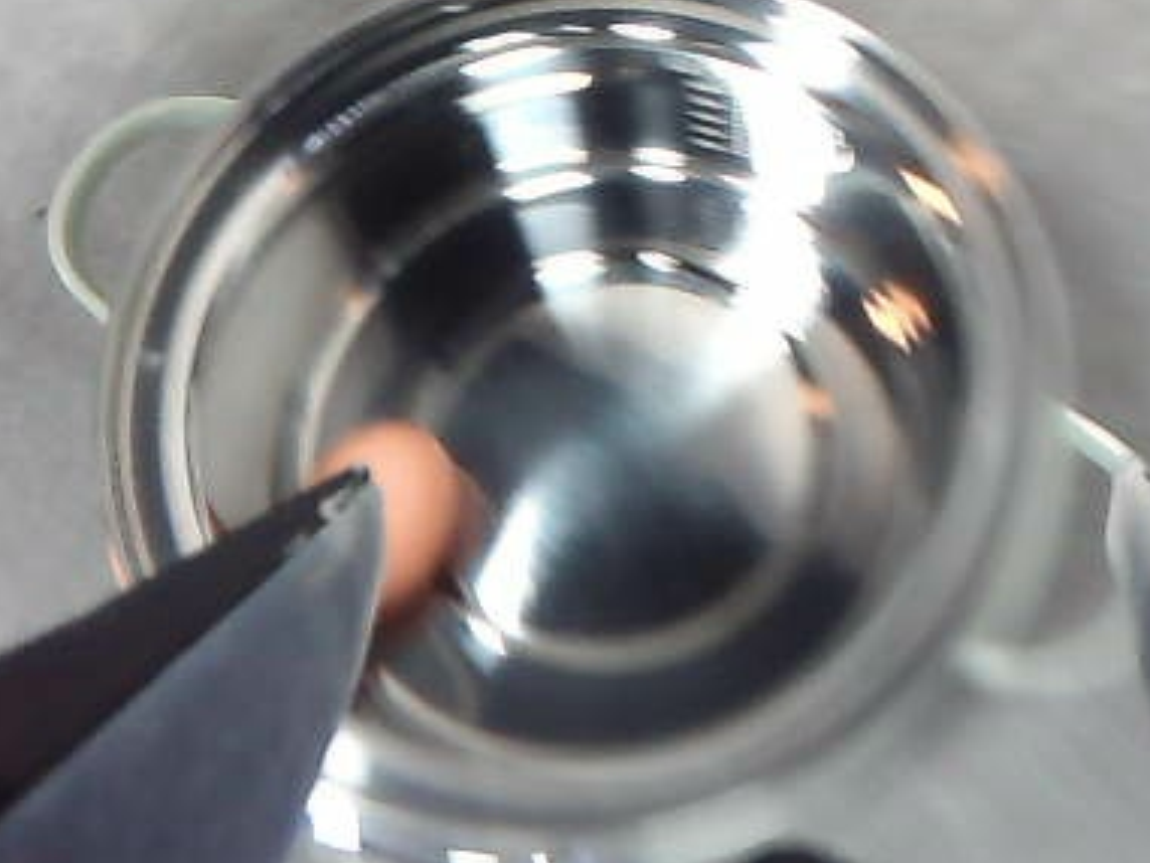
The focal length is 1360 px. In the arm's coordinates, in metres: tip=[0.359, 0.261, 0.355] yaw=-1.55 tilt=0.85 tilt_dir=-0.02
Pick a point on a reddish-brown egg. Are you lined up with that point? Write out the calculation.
Reddish-brown egg: at (412, 520)
Where the gripper would land, going straight down: (726, 790)
Offset right in the image ≈ -0.088 m
Offset up in the image ≈ 0.075 m
Image right, in the arm's axes = (cos(yaw), sin(yaw)) = (cos(-1.55), sin(-1.55)) = (0.021, -1.000)
Image up, in the arm's axes = (-sin(yaw), cos(yaw)) = (1.000, 0.021)
Move = offset right × image right + offset up × image up = -0.088 × (0.021, -1.000) + 0.075 × (1.000, 0.021) = (0.073, 0.090) m
New position = tip + move = (0.359, 0.261) + (0.073, 0.090) = (0.432, 0.351) m
Distance to move = √(0.073² + 0.090²) = 0.116 m
Lined up (within 0.02 m)? 0.116 ≥ 0.02, so no
